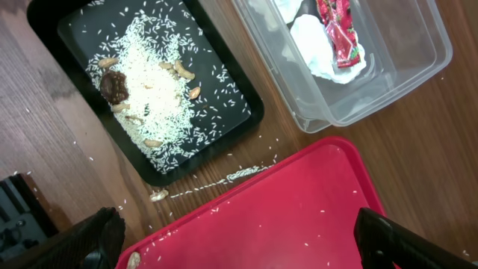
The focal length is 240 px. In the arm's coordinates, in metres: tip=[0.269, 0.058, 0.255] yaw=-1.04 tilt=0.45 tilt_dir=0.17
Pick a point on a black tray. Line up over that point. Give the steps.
Black tray: pixel (50, 14)
Spot straight below the gripper: (207, 152)
Error right in the image ≈ -0.200 m
Error up in the image ≈ 0.177 m
Image right, in the arm's axes = (cos(yaw), sin(yaw)) = (cos(-1.04), sin(-1.04)) = (0.506, -0.862)
Image up, in the arm's axes = (-sin(yaw), cos(yaw)) = (0.862, 0.506)
Move = error right × image right + error up × image up = -0.200 × (0.506, -0.862) + 0.177 × (0.862, 0.506) = (0.051, 0.262) m
Target = tip + move = (0.269, 0.058) + (0.051, 0.262) = (0.320, 0.320) m
Distance to move = √(0.051² + 0.262²) = 0.267 m
Lined up to begin with (within 0.02 m)? 0.267 ≥ 0.02, so no
